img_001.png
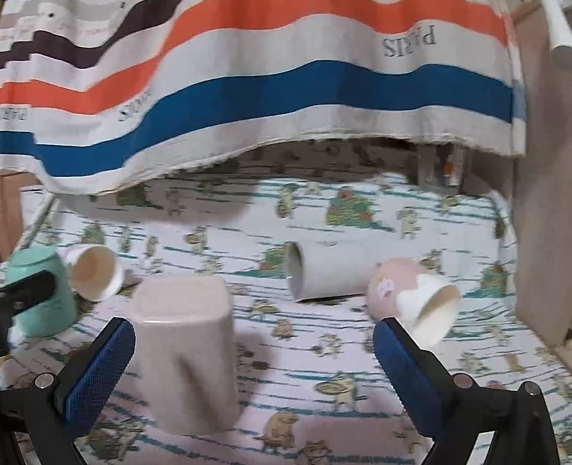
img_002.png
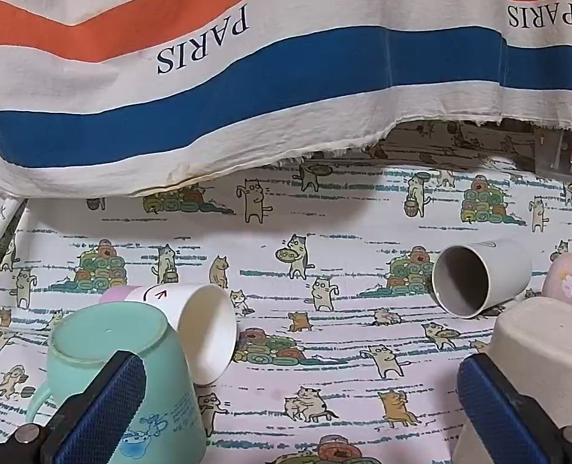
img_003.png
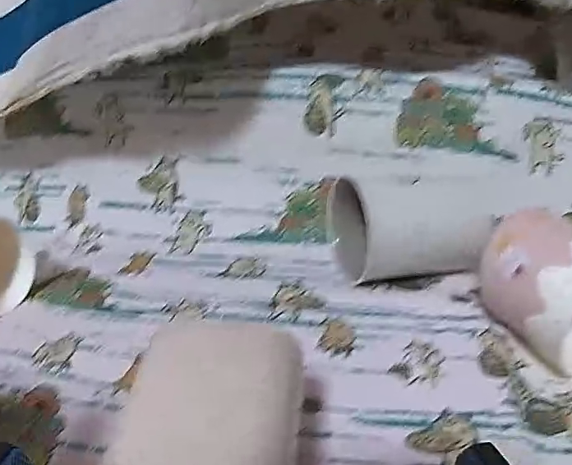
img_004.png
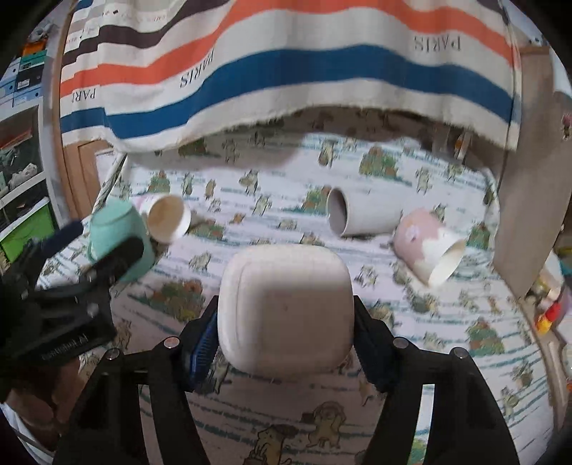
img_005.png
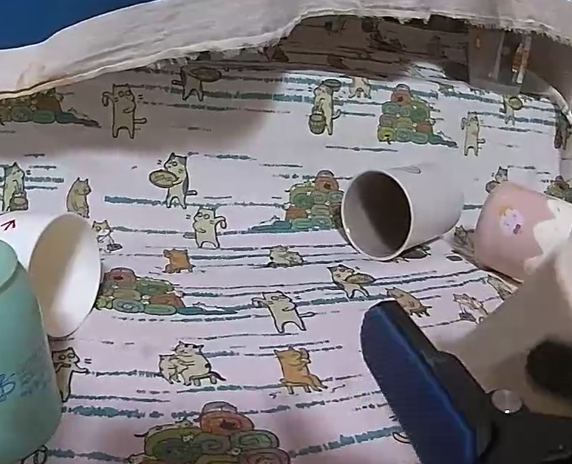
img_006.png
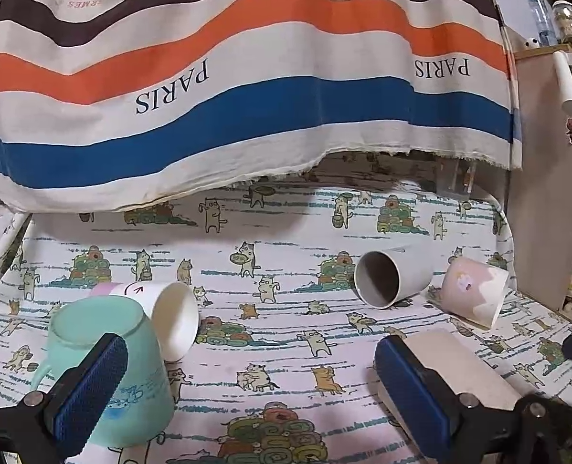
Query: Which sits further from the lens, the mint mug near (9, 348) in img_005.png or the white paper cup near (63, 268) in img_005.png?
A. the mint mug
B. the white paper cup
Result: B.
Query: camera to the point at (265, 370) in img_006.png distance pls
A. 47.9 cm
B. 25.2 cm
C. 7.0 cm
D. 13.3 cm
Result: B.
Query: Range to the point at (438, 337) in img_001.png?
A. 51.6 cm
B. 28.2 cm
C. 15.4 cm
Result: B.
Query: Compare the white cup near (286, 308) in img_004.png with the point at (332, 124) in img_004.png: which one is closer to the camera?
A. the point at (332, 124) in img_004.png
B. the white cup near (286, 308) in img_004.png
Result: B.
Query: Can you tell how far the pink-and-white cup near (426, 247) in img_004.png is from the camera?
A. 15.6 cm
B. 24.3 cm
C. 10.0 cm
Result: B.
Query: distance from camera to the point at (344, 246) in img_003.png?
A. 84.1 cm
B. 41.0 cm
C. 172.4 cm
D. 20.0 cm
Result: B.
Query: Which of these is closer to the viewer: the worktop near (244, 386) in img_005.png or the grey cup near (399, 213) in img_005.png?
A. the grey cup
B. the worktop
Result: B.
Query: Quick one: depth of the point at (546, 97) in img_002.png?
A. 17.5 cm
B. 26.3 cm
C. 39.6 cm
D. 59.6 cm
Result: C.
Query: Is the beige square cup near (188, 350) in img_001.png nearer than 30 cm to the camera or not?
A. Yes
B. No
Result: A.
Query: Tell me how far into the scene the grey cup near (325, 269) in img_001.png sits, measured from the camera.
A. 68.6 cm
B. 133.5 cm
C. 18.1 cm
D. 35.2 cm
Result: D.
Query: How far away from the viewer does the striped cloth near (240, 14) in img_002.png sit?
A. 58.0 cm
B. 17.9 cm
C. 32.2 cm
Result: C.
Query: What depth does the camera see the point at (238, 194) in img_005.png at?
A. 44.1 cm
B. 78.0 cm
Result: A.
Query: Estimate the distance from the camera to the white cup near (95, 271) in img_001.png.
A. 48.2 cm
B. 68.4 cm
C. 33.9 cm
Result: C.
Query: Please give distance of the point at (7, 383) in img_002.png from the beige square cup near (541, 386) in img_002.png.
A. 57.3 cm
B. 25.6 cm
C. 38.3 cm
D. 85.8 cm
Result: C.
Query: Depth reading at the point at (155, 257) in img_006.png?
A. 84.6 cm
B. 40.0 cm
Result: B.
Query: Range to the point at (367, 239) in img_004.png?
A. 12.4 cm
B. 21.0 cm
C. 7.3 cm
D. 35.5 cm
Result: D.
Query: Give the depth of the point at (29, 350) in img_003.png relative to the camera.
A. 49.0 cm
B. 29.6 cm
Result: B.
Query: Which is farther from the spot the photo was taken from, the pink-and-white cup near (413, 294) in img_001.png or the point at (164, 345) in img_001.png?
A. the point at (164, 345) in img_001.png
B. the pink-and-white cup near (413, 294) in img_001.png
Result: B.
